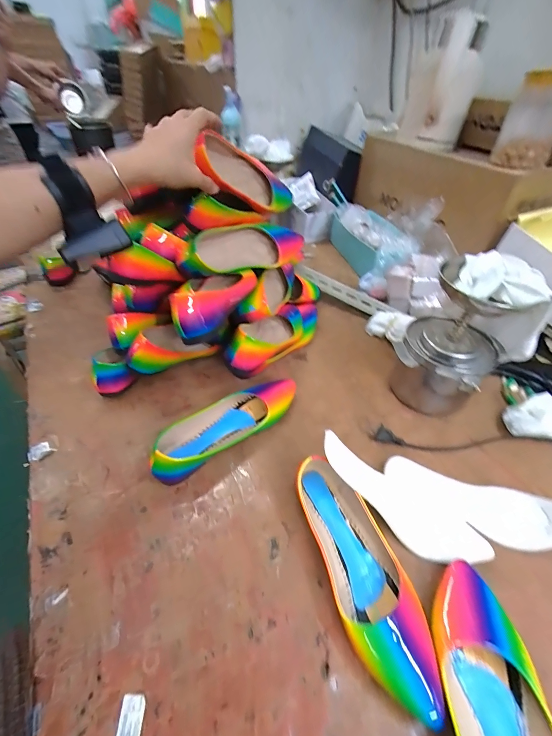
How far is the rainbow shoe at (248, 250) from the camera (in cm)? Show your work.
Edges: (177, 258), (304, 244)
Physical size across the line of sight ≈ 22.1 cm
Size in pixels = √((304 - 177)² + (258 - 244)²) = 128 px
Focal length ≈ 310 px
Depth = focal length · physical size / size in pixels = 310 · 22.1 / 128 = 53.5 cm
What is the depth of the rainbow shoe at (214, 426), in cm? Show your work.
Edges: (150, 469), (294, 382)
Physical size across the line of sight ≈ 25.9 cm
Size in pixels = √((294 - 150)² + (469 - 382)²) = 168 px
Depth = focal length · physical size / size in pixels = 310 · 25.9 / 168 = 47.8 cm
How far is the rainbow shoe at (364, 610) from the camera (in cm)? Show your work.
Edges: (322, 457), (433, 732)
Physical size across the line of sight ≈ 33.2 cm
Size in pixels = √((433 - 322)² + (732 - 457)²) = 297 px
Depth = focal length · physical size / size in pixels = 310 · 33.2 / 297 = 34.7 cm
